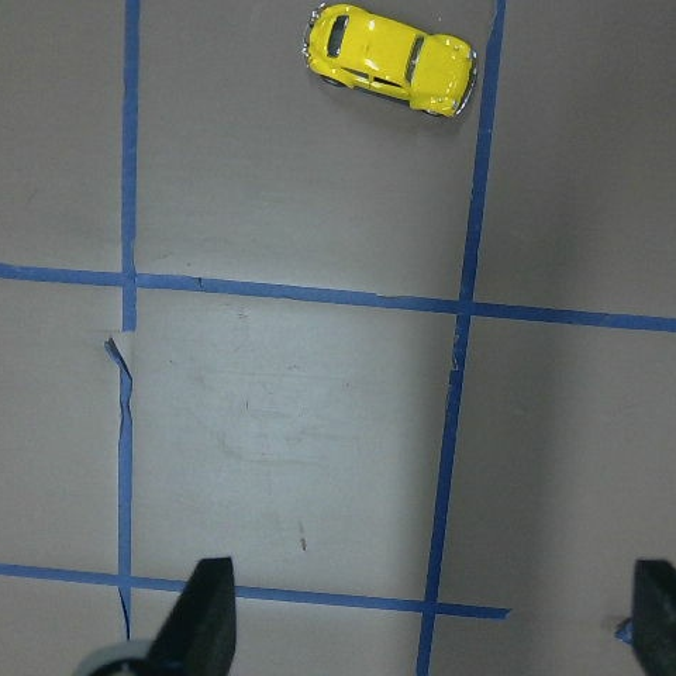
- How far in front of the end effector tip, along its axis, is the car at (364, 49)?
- 27.2 centimetres.
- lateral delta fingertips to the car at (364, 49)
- 2.4 centimetres left.
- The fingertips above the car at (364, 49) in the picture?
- No.
